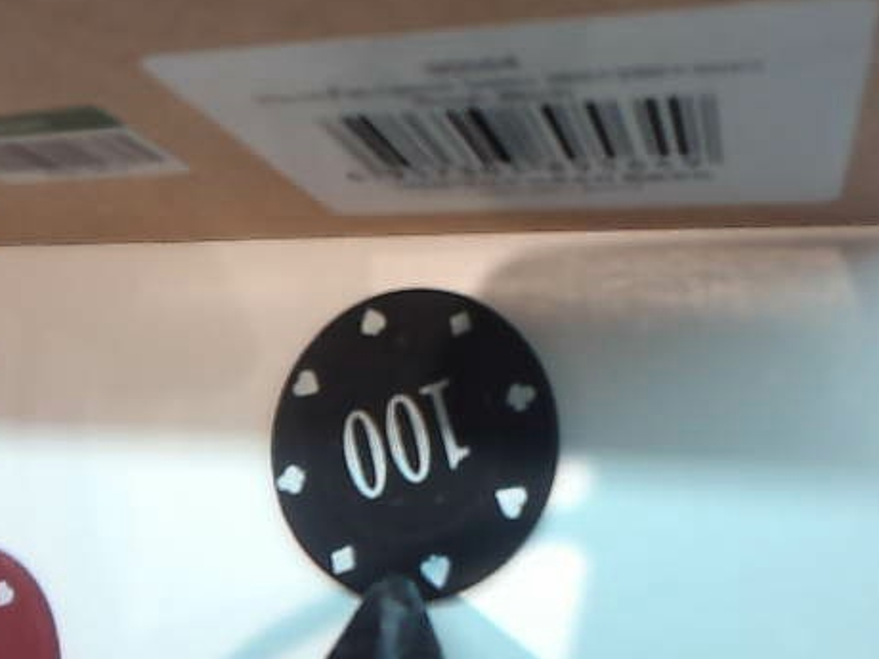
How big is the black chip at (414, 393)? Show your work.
True span ~ 3.7 cm
Endpoints: (414, 291), (414, 579)
Span in the image = 579 - 291 = 288 px
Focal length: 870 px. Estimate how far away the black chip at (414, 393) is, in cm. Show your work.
Depth = focal length * true span / span in the image = 870 * 3.7 / 288 = 11.2 cm
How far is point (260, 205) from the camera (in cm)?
11.2
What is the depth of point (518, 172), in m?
0.096
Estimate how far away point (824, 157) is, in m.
0.087
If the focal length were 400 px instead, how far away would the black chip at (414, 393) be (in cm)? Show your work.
Depth = focal length * true span / span in the image = 400 * 3.7 / 288 = 5.1 cm
